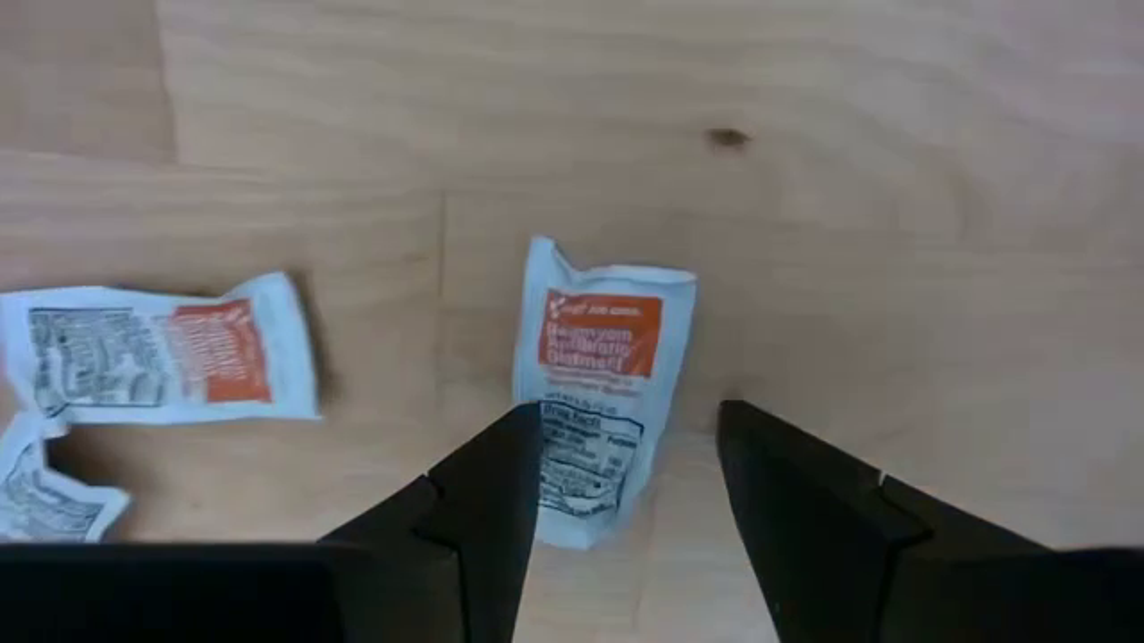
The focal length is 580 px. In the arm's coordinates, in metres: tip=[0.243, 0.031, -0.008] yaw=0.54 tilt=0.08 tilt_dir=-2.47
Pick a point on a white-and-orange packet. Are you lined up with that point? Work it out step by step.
White-and-orange packet: pixel (599, 409)
Where the gripper would land: (629, 422)
Offset right in the picture ≈ -0.006 m
Offset up in the picture ≈ 0.004 m
Picture right, in the arm's axes = (cos(yaw), sin(yaw)) = (cos(0.54), sin(0.54)) = (0.858, 0.514)
Picture up, in the arm's axes = (-sin(yaw), cos(yaw)) = (-0.514, 0.858)
Move = offset right × picture right + offset up × picture up = -0.006 × (0.858, 0.514) + 0.004 × (-0.514, 0.858) = (-0.007, 0.000) m
New position = tip + move = (0.243, 0.031) + (-0.007, 0.000) = (0.236, 0.031) m
Length of the move = √((-0.007)² + 0.000²) = 0.007 m
Lined up (within 0.02 m)? 0.007 < 0.02, so yes
